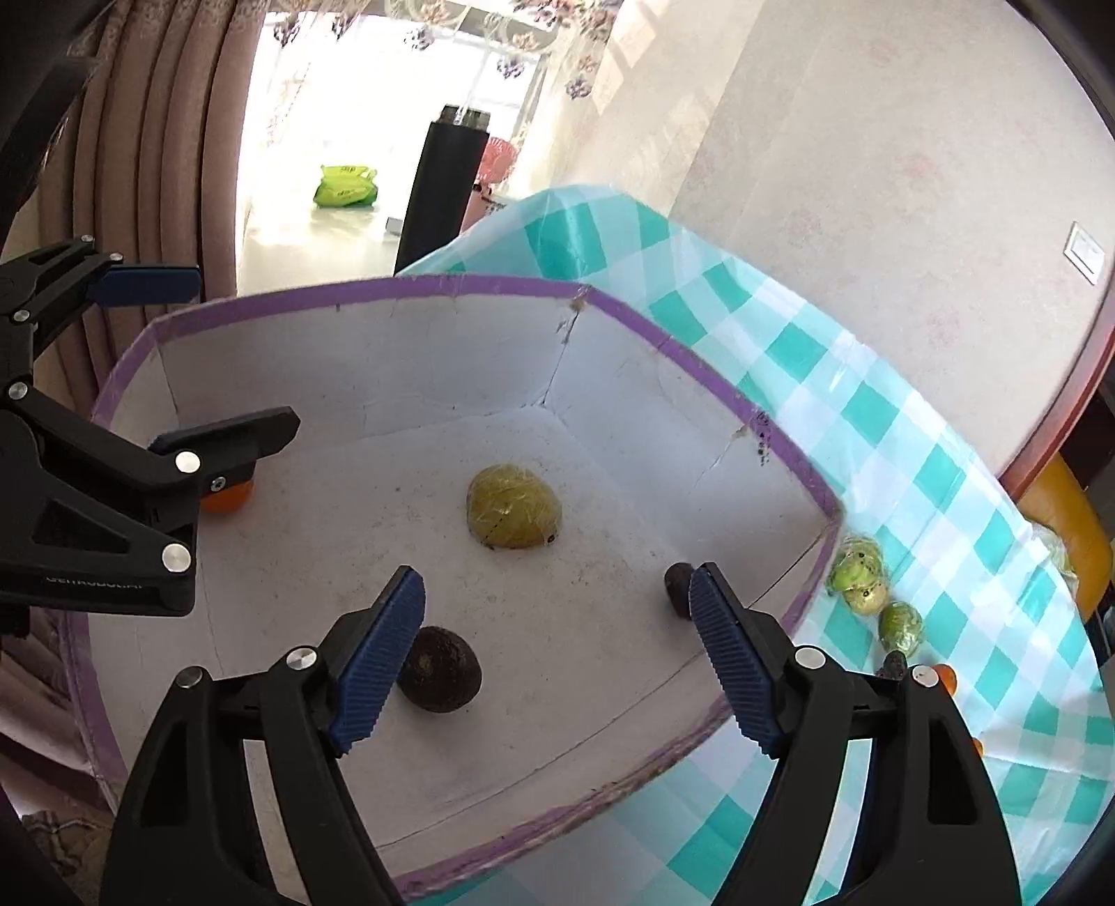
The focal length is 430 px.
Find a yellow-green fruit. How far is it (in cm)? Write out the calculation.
Location: (513, 507)
Endpoints: (467, 505), (561, 505)
Apparent span = 561 - 467 = 94 px
Physical span ~ 5.8 cm
Depth = focal length * physical span / apparent span = 430 * 5.8 / 94 = 26.5 cm
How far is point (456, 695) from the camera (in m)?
0.162
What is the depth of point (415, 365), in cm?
27.9
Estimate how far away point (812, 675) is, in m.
0.062
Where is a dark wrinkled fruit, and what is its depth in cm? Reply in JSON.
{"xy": [439, 677], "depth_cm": 16.5}
